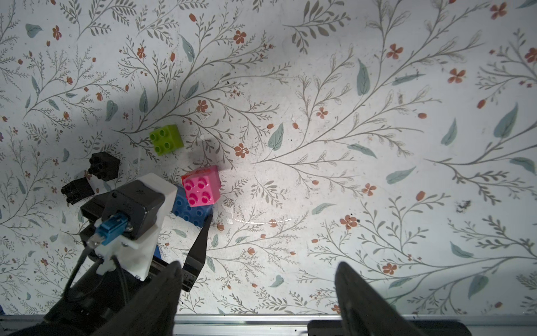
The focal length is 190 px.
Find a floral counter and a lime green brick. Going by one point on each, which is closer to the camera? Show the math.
Floral counter: pixel (348, 146), depth ~ 22.3 cm
Lime green brick: pixel (165, 139), depth ~ 25.2 cm
Comparison: 22.3 < 25.2
Closer: floral counter
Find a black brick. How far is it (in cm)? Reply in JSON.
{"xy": [103, 166], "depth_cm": 28.1}
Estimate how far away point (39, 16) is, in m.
0.274
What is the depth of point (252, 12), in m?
0.214
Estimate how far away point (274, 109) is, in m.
0.232
